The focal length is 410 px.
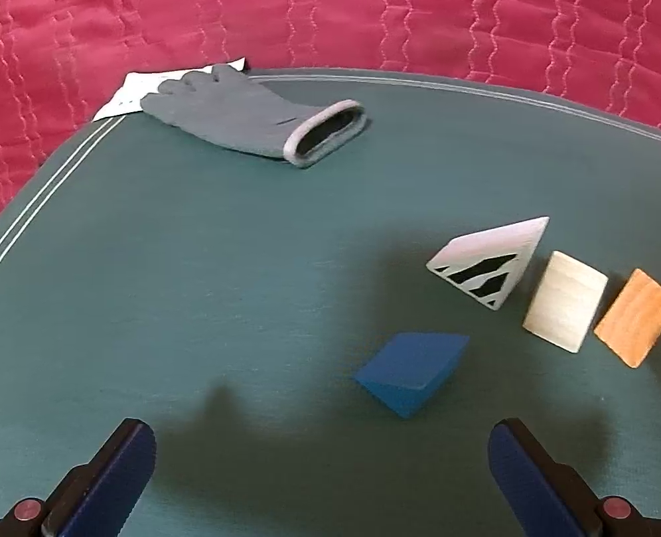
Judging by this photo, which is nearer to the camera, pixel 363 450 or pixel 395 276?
pixel 363 450

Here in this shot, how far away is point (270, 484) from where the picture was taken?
12.2 centimetres

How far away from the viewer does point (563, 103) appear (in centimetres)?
39.5

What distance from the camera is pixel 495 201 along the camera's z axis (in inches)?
9.48

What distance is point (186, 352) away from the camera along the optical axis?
0.526 feet

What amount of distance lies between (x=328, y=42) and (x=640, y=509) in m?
0.467

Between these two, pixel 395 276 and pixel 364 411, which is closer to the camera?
pixel 364 411

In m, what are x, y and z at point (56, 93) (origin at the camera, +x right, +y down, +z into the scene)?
(-0.363, -0.244, 0.422)

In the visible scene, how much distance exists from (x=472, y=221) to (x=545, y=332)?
83mm

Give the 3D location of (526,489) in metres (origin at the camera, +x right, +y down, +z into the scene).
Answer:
(0.047, 0.051, 0.078)

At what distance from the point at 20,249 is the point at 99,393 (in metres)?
0.141

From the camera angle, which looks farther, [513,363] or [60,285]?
[60,285]

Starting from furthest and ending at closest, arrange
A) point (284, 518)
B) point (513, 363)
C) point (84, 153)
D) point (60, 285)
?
point (84, 153) → point (60, 285) → point (513, 363) → point (284, 518)

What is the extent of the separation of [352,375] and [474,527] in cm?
7.4

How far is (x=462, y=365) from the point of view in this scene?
6.19 inches

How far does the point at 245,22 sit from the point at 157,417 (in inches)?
16.22

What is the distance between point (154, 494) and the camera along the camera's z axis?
0.117m

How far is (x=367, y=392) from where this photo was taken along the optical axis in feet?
0.488

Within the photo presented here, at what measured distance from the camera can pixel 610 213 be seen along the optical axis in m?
0.242

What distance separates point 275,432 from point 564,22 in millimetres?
502

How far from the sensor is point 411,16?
0.377m

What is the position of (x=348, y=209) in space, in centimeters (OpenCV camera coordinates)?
(1.0, -3.3, 22.9)

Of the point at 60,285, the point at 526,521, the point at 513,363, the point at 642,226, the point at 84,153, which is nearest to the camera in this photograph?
the point at 526,521
